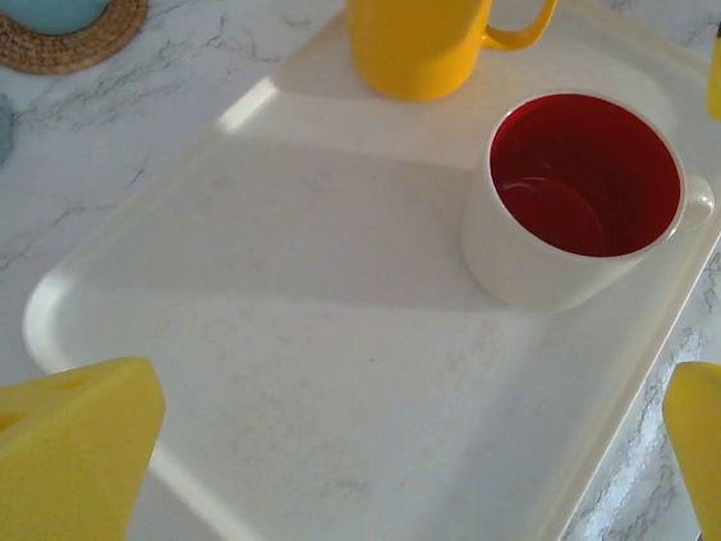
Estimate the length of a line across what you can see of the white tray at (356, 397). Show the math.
Physical size: about 27.6 cm
Edges: (191, 152), (636, 391)
Size in the image = sqrt((636 - 191)^2 + (391 - 152)^2) = 505 px
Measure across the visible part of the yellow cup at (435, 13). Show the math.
Physical size: about 11.6 cm
Edges: (347, 13), (552, 13)
Size in the image = 552 - 347 = 205 px
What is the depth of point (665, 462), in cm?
23.9
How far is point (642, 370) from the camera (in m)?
0.251
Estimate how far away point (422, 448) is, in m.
0.235
